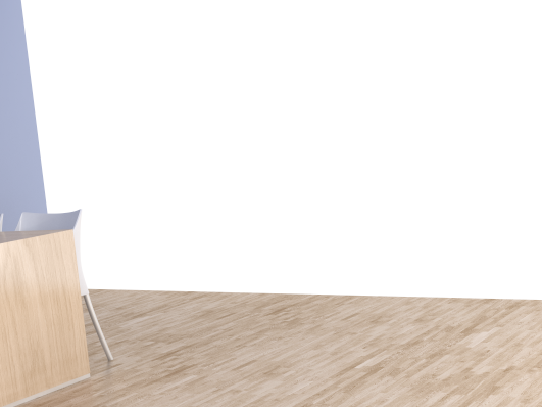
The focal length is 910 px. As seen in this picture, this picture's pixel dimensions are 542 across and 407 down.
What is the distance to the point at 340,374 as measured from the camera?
3.95 metres

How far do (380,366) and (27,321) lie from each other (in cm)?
158

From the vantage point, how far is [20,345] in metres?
3.89

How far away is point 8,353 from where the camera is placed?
383 centimetres

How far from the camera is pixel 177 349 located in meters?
4.69

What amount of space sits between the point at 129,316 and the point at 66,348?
1609 mm

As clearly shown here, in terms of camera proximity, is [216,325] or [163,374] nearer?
[163,374]

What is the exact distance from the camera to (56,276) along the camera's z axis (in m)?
4.10

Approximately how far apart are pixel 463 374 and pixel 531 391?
0.35m

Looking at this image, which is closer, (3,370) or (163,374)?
(3,370)

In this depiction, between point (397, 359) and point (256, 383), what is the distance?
0.68 metres

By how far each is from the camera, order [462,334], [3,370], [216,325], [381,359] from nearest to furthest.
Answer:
1. [3,370]
2. [381,359]
3. [462,334]
4. [216,325]

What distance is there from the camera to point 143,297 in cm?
644

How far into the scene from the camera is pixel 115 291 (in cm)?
678

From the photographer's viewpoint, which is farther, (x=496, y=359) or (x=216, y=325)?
(x=216, y=325)

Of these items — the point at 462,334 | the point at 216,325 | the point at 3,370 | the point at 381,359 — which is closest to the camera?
the point at 3,370

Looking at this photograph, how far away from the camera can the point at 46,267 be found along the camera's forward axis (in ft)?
13.3

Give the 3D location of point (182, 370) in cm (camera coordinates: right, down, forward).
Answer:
(-42, 79, 424)

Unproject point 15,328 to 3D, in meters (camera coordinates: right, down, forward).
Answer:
(-1.12, 0.55, 3.87)

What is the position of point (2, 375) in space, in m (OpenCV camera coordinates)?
(-1.16, 0.74, 3.79)

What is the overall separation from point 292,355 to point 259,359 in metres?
0.16

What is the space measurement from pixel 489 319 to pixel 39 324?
2313mm

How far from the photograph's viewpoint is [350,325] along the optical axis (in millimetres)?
4918
